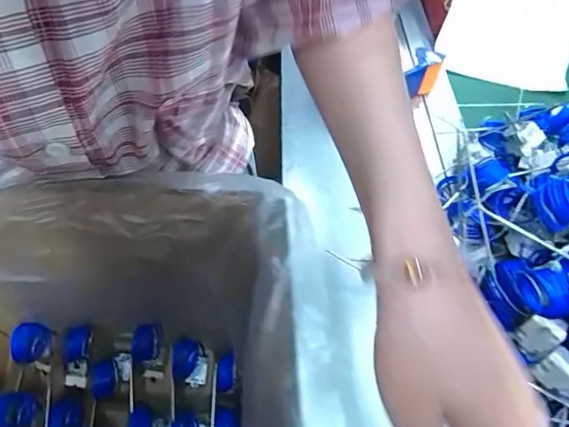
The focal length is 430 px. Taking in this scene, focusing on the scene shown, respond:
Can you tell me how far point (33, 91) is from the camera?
0.19 m

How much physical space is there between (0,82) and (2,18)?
2.9 cm

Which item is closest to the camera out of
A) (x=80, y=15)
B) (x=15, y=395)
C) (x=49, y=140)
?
(x=80, y=15)

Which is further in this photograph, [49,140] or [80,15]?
[49,140]

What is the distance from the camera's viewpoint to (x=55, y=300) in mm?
469

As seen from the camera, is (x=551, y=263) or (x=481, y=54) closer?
(x=551, y=263)

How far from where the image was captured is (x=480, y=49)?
949 mm

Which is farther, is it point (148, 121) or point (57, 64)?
point (148, 121)

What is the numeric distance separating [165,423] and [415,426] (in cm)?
41.3

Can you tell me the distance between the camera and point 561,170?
0.53 metres

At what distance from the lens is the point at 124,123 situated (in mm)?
243

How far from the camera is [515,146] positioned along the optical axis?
0.60 m

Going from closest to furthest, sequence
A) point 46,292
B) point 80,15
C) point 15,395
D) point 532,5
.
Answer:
point 80,15, point 46,292, point 15,395, point 532,5

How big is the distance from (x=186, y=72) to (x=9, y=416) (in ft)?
1.60

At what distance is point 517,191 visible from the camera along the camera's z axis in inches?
21.07

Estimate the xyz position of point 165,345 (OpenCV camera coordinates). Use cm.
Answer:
(-15.9, 16.8, 55.7)

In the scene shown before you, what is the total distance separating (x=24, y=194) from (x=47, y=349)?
344mm

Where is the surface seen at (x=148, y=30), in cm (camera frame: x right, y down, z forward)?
(-7.2, -9.6, 20.6)

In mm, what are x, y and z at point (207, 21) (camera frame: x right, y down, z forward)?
(-38, -94, 195)

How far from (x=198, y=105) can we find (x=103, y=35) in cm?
7.5

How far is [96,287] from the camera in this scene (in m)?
0.45

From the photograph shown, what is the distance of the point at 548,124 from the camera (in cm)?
63.2

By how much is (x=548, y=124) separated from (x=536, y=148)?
6.6 cm
